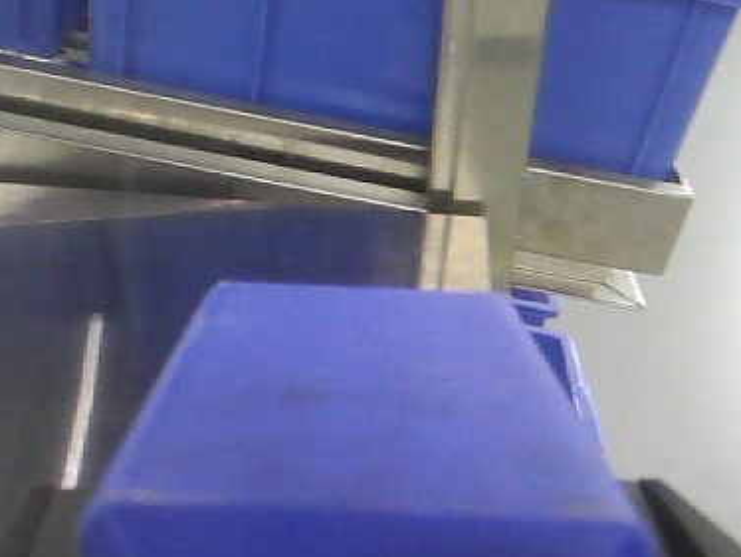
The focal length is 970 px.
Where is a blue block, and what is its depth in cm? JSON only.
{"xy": [367, 542], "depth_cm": 7.2}
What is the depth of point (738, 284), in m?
2.192
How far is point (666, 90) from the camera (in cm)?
69.8
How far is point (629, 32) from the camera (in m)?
0.681
